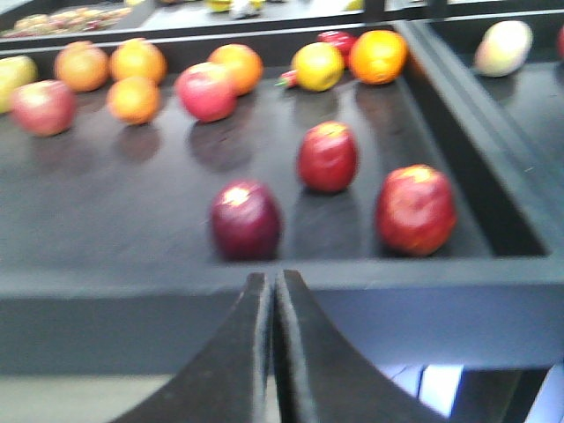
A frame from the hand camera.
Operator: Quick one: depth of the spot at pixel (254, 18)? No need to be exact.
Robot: about 130 centimeters
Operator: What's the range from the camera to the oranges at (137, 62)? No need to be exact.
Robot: about 86 centimeters
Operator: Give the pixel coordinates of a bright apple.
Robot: (416, 211)
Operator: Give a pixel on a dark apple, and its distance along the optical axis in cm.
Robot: (245, 221), 41 centimeters
